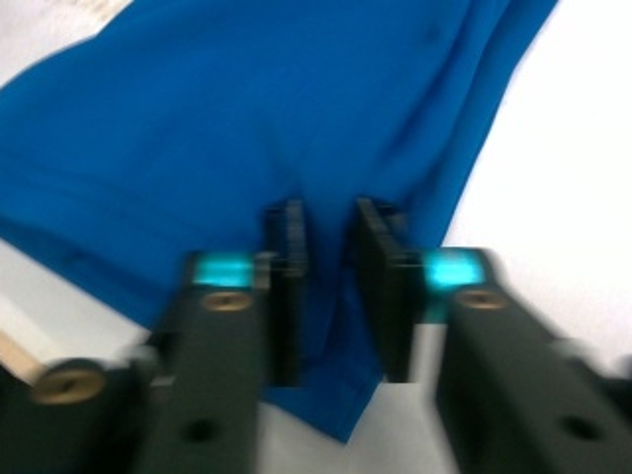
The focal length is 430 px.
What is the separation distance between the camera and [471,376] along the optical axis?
0.209ft

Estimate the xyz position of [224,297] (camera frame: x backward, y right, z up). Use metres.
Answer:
(-0.072, -0.016, -0.010)

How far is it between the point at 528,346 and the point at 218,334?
0.145 feet

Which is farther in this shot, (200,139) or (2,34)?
(2,34)

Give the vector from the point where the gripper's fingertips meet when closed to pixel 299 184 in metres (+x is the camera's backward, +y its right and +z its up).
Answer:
(-0.021, -0.006, 0.023)

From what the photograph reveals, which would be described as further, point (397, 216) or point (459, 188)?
point (459, 188)

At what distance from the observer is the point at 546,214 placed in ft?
0.458

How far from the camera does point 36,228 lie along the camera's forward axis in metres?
0.146

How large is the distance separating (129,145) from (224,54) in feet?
0.172

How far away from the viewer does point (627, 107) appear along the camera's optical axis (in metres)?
0.150

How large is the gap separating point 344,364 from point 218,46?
0.134 metres

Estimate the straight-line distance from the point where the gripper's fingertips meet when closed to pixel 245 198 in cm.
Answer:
4.1

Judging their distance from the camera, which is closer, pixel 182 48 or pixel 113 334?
pixel 113 334

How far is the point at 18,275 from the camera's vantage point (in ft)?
0.514

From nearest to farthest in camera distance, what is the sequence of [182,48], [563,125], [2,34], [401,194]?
[401,194]
[563,125]
[182,48]
[2,34]

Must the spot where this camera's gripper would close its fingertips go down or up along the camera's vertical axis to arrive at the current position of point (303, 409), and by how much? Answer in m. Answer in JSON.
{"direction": "down", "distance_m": 0.038}

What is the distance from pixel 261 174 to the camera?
0.466ft

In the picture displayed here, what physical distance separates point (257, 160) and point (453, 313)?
3.70 inches

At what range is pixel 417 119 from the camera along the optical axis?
135mm

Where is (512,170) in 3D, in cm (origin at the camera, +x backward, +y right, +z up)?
(-14.6, 6.4, 2.2)

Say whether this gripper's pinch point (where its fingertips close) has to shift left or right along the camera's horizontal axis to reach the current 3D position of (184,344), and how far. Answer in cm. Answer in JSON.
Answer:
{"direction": "left", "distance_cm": 1.9}

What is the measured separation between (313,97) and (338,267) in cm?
6.7

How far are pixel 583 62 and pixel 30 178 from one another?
20.8 cm

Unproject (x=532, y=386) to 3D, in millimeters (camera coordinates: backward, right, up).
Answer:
(-55, 27, -19)

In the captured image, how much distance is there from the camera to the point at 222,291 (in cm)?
7.4

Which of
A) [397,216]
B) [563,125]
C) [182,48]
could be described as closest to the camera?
[397,216]

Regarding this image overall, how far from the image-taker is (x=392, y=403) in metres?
0.116
